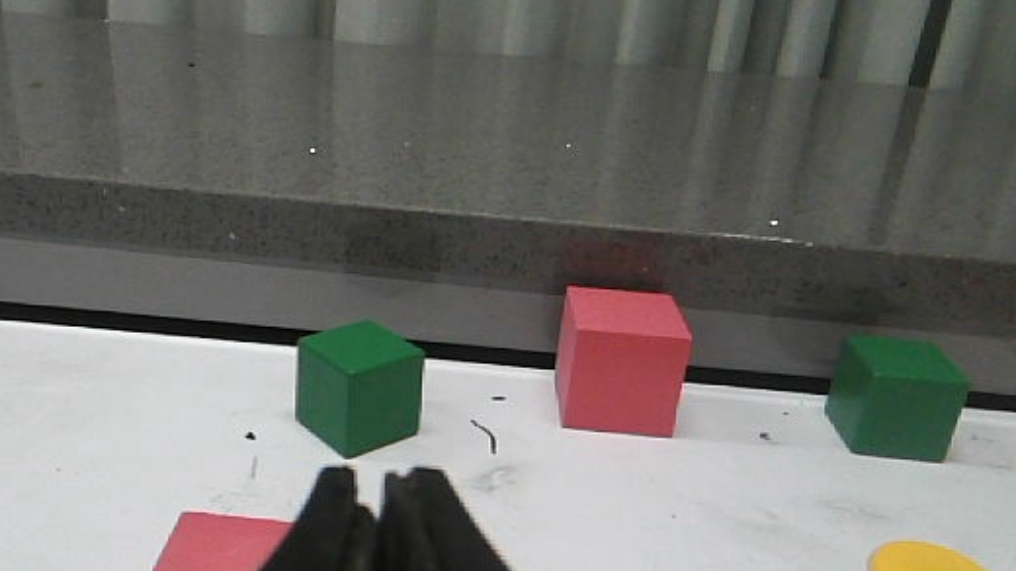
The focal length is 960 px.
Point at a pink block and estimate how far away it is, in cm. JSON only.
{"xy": [622, 352], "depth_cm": 50.1}
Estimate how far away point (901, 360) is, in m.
0.514
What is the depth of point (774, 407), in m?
0.558
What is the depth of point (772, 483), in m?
0.484
